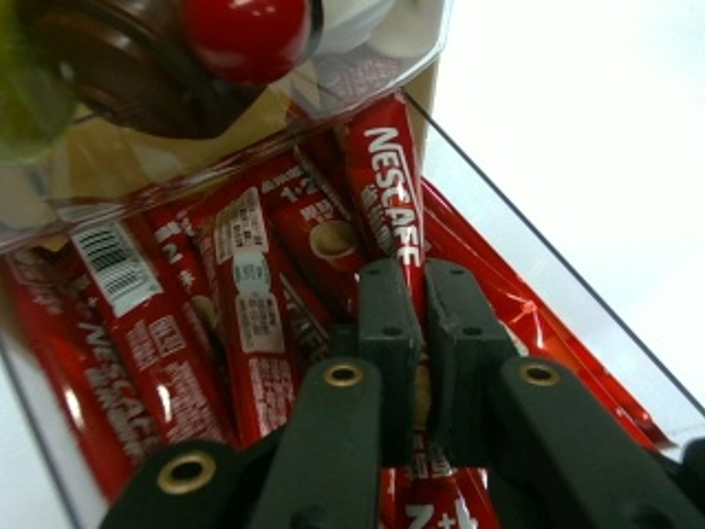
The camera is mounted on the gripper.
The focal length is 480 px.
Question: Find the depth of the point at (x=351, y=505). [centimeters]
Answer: ~4.9cm

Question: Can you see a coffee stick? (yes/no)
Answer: Yes

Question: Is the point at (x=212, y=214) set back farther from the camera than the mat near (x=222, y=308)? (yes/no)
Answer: Not visible

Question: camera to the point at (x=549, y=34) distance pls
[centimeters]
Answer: ~32.7cm

